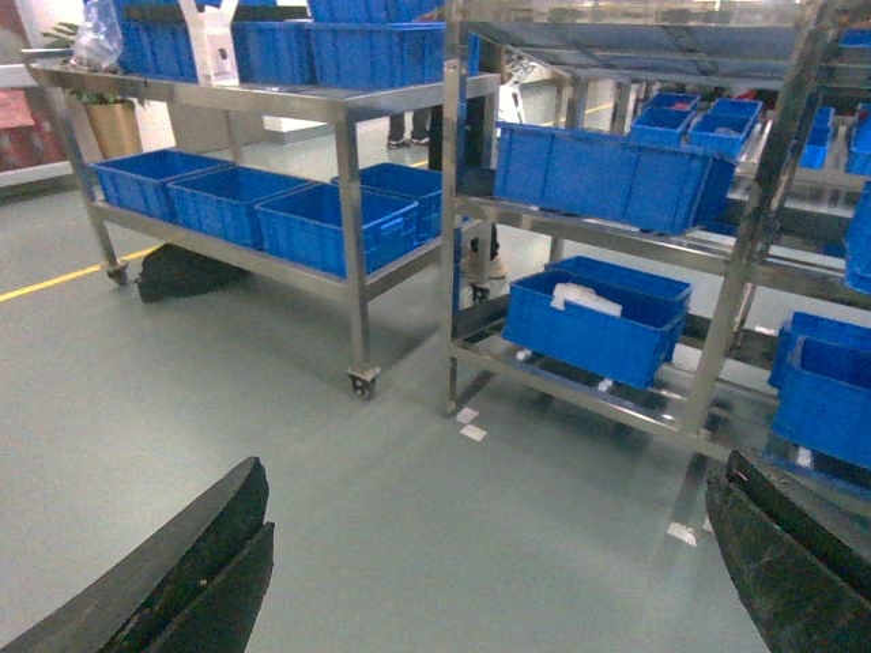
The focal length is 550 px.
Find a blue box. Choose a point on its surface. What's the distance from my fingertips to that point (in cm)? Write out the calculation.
Where the fingertips would meet: at (495, 466), depth ≈ 10.0 cm
Blue box: at (623, 350), depth ≈ 135.1 cm
Forward = object depth − fingertip depth = 135.1 − 10.0 = 125.1 cm
Right of the fingertips ≈ 42.5 cm
Down from the fingertips ≈ -0.1 cm
Total distance = √(forward² + right² + down²) = √(125.1² + 42.5² + (-0.1)²) = 132.1 cm
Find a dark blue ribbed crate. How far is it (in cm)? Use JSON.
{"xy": [134, 180], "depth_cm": 199.0}
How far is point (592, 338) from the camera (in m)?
1.387
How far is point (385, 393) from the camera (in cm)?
175.7
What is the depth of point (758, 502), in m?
0.089
